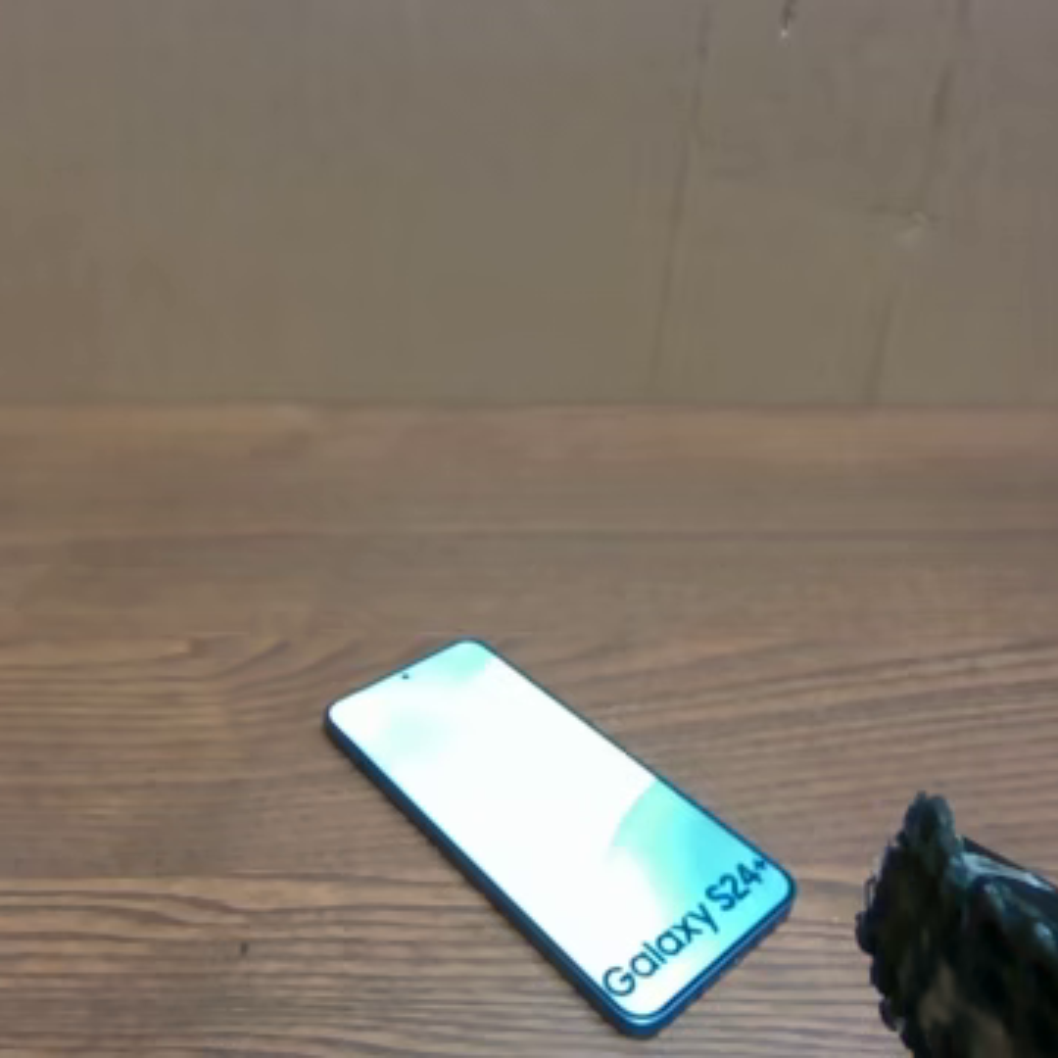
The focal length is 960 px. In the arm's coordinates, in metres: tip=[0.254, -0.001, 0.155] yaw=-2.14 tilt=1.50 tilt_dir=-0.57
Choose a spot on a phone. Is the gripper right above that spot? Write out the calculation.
Phone: pixel (630, 883)
Where the gripper would land: below the picture
Gap right in the picture ≈ 0.063 m
Gap up in the picture ≈ 0.130 m
Picture right, in the arm's axes = (cos(yaw), sin(yaw)) = (cos(-2.14), sin(-2.14)) = (-0.539, -0.842)
Picture up, in the arm's axes = (-sin(yaw), cos(yaw)) = (0.842, -0.539)
Move = gap right × picture right + gap up × picture up = 0.063 × (-0.539, -0.842) + 0.130 × (0.842, -0.539) = (0.076, -0.123) m
New position = tip + move = (0.254, -0.001) + (0.076, -0.123) = (0.330, -0.124) m
Length of the move = √(0.076² + (-0.123)²) = 0.145 m
Lined up (within 0.02 m)? 0.145 ≥ 0.02, so no
